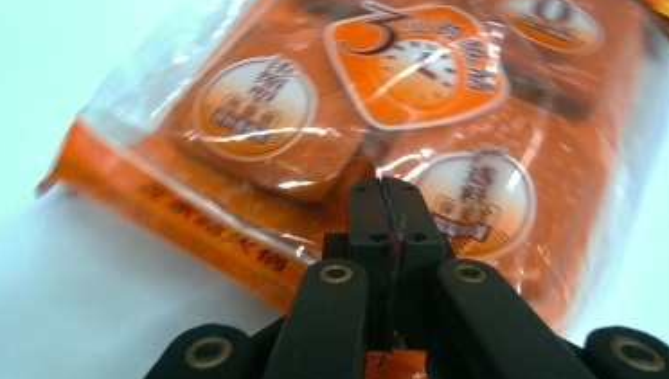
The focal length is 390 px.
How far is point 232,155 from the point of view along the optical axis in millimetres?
102

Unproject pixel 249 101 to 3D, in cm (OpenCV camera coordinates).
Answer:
(-2.3, -2.4, 10.9)

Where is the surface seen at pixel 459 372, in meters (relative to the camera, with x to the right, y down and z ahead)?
(0.022, 0.032, 0.066)

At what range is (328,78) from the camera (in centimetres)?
11.8

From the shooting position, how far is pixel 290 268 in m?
0.095

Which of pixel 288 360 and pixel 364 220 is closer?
pixel 288 360

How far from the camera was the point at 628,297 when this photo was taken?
127 millimetres

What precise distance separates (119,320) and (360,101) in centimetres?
10.1

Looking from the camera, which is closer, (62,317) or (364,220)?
(364,220)

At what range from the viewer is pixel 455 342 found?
62mm

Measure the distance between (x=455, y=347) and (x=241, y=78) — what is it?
0.295 feet

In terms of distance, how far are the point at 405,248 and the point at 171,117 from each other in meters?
0.073

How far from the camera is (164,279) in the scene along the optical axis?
129 millimetres

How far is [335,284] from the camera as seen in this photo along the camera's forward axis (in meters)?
0.068

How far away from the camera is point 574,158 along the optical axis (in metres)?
0.115

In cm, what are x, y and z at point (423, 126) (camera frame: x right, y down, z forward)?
(2.6, -1.8, 11.4)

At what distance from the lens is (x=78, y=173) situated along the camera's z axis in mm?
102

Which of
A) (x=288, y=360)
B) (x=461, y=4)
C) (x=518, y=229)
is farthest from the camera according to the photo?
(x=461, y=4)

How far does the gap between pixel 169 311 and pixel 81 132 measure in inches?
2.35

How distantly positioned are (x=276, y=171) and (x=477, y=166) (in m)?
0.054

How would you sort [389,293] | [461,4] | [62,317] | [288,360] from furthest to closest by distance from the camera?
[461,4], [62,317], [389,293], [288,360]

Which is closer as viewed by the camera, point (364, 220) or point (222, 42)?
point (364, 220)

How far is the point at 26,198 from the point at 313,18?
0.118 m
